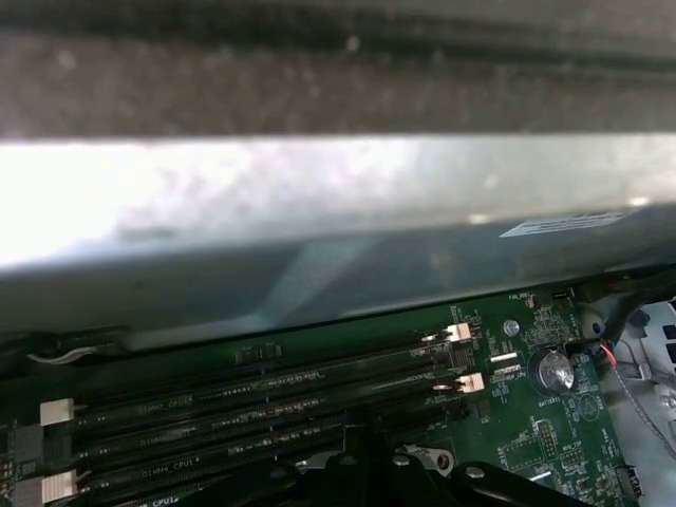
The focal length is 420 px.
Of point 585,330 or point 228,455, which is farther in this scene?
point 585,330

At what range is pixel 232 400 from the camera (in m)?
0.151

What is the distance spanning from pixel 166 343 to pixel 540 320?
17.1 cm

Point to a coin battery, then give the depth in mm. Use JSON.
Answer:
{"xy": [549, 370], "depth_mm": 191}

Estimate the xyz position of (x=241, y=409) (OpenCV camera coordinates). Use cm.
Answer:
(-3.5, 5.5, 15.1)

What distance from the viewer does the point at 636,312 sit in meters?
0.243

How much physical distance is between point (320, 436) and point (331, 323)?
0.043 m

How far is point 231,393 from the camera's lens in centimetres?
15.2

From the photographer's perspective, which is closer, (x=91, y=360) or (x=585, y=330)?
(x=91, y=360)

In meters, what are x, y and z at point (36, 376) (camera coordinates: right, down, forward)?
(-0.100, 0.039, 0.137)

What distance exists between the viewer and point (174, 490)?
135mm

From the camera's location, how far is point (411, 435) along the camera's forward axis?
16.8 cm

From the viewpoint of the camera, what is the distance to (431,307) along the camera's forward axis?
7.38 inches

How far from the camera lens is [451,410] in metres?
0.172

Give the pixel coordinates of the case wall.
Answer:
[318, 202]

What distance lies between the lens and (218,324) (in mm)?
148

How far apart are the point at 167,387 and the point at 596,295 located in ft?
0.645

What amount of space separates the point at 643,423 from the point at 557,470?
7.8 cm

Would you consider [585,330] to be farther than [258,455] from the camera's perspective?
Yes
